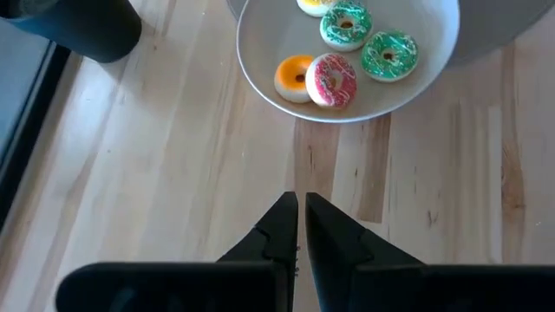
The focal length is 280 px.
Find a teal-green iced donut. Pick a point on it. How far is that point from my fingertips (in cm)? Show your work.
Where the fingertips would meet: pixel (305, 208), depth: about 11.0 cm
Teal-green iced donut: pixel (390, 50), depth: about 24.8 cm
Forward = object depth - fingertip depth = 24.8 - 11.0 = 13.8 cm
Right of the fingertips: about 8.8 cm
Down from the fingertips: about -11.5 cm
Total distance = sqrt(forward^2 + right^2 + down^2) = sqrt(13.8^2 + 8.8^2 + (-11.5)^2) = 20.0 cm
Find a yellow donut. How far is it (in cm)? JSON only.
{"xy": [290, 86], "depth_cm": 24.9}
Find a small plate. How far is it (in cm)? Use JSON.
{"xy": [278, 33], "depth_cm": 29.3}
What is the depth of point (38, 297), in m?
0.281
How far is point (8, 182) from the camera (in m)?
0.322
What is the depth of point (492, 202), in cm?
22.1
